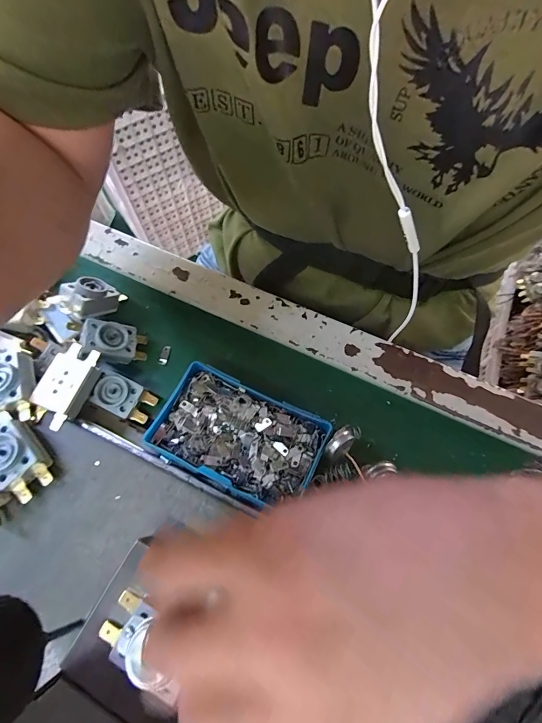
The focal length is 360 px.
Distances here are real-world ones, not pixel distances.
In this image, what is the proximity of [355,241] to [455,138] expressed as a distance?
0.103 metres

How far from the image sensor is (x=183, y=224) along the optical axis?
3.444 ft

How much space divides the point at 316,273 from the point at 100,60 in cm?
20.2

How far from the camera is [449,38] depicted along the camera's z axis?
14.7 centimetres

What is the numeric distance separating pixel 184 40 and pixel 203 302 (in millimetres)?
175

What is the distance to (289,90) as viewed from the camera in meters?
0.190

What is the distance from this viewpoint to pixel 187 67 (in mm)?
200

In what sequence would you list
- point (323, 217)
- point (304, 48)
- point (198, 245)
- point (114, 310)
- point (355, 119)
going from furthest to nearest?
point (198, 245) > point (114, 310) > point (323, 217) > point (355, 119) > point (304, 48)

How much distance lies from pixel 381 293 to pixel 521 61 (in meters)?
0.183

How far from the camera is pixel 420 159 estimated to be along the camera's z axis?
0.193m

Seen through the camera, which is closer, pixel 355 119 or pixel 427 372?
pixel 355 119

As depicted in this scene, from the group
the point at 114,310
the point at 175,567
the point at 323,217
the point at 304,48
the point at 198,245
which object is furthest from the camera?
the point at 198,245

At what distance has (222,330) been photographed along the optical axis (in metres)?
0.308

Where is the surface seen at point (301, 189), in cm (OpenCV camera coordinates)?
(2.1, -12.1, 25.5)

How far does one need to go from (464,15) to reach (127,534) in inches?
11.97

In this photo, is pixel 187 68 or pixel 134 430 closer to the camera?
pixel 187 68

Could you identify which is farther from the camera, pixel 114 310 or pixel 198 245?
pixel 198 245

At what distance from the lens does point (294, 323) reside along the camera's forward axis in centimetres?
31.0

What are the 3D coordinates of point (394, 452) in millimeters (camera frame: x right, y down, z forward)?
(93, 68, 272)

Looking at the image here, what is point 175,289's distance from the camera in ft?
1.061

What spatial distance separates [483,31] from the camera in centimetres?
14.1

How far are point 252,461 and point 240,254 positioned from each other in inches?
8.14

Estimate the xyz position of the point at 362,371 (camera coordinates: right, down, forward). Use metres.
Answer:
(0.074, 0.008, 0.292)
